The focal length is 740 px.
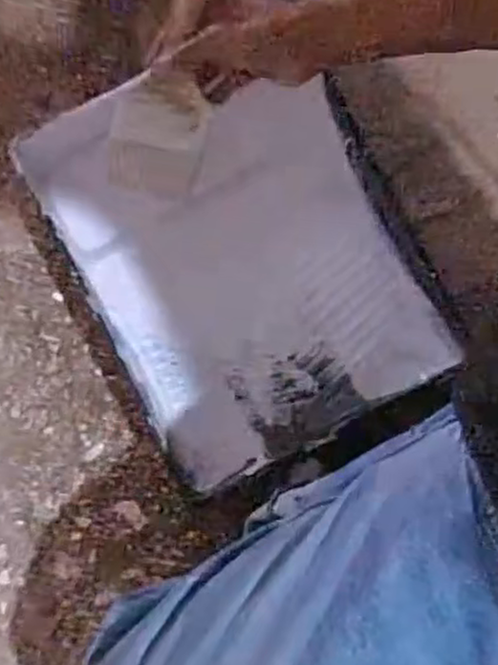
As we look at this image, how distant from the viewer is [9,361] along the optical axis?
68.6 centimetres

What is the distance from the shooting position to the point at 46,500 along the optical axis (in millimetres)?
654

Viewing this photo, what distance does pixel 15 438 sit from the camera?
26.26 inches

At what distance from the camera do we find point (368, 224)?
2.241ft

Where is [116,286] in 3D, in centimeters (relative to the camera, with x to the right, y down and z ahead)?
(-12.0, -4.1, 67.3)

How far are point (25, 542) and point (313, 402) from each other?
28.1 centimetres

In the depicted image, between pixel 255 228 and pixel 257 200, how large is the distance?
0.025 meters

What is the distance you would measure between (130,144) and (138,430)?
0.254 meters

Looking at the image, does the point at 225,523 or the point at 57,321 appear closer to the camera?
the point at 225,523

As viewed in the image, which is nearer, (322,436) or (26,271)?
(322,436)

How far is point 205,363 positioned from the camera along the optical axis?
66.7cm

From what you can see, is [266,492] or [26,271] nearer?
[266,492]

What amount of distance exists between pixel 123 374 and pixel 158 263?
0.348ft

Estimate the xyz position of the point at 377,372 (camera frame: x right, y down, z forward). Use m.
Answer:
(0.113, 0.036, 0.655)

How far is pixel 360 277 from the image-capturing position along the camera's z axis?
67.5cm

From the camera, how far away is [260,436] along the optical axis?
2.127 ft

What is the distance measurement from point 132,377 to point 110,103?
241 millimetres

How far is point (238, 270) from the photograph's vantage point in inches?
26.69

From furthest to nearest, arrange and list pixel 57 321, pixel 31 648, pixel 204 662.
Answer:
pixel 57 321
pixel 31 648
pixel 204 662

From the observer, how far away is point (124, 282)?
0.673 metres

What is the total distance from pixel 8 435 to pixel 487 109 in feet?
1.794

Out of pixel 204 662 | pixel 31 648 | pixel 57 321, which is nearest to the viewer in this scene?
pixel 204 662

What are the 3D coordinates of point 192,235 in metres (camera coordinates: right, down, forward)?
(-0.051, -0.088, 0.676)
